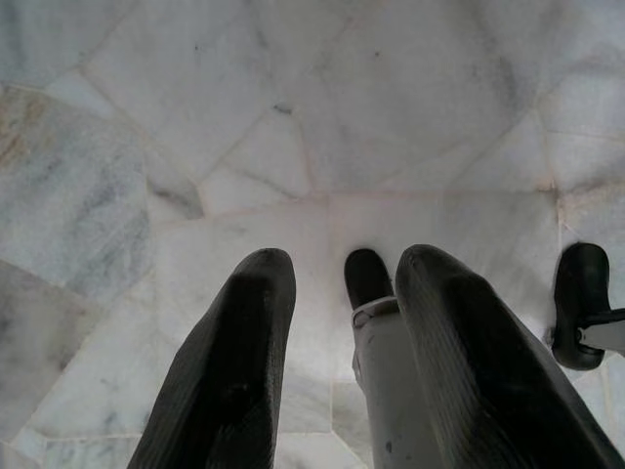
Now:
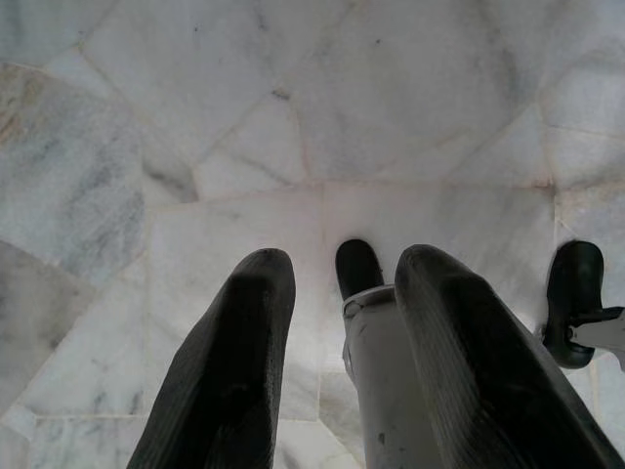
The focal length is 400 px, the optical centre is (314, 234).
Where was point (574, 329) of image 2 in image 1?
[583, 331]
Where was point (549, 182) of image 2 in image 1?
[551, 186]
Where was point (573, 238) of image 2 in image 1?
[578, 241]
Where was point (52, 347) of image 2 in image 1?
[60, 368]
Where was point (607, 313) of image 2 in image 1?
[616, 314]
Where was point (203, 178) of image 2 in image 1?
[208, 194]
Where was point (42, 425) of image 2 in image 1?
[52, 448]
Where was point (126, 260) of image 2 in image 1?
[133, 278]
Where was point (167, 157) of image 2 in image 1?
[171, 174]
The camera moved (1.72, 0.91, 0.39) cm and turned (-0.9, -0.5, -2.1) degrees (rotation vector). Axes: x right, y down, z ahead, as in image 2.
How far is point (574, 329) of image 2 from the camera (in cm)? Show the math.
Same point in image 1: (583, 331)
Lens distortion: small
With the camera's turn undone = (583, 331) rotated by (0.9, 0.5, 2.1) degrees = (583, 335)
Shift in x = 583 - 574 = 9 px, too small to triangulate
Estimated depth ≈ 58.7 cm
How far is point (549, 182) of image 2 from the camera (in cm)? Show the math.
Same point in image 1: (551, 186)
Lens distortion: small
With the camera's turn undone = (551, 186) rotated by (0.9, 0.5, 2.1) degrees = (558, 188)
Shift in x = 558 - 549 = 9 px, too small to triangulate
Estimated depth ≈ 62.8 cm
